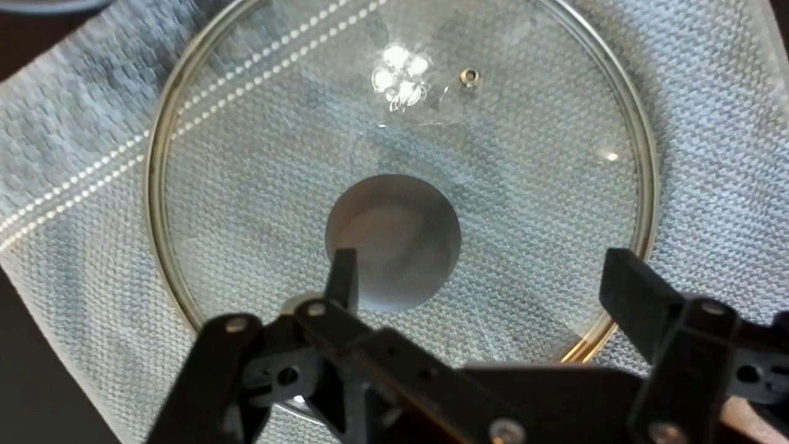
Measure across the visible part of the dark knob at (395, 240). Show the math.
Actual size ~ 6.1 cm
Endpoints: (358, 182), (432, 296)
Apparent size = sqrt((432 - 358)**2 + (296 - 182)**2) = 136 px
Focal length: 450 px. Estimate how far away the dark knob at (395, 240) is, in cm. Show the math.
Distance from the camera = focal length * actual size / apparent size = 450 * 6.1 / 136 = 20.2 cm
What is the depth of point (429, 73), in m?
0.220
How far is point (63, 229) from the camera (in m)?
0.251
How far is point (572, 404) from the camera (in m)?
0.086
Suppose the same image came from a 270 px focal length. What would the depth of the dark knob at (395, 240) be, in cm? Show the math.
Distance from the camera = focal length * actual size / apparent size = 270 * 6.1 / 136 = 12.1 cm
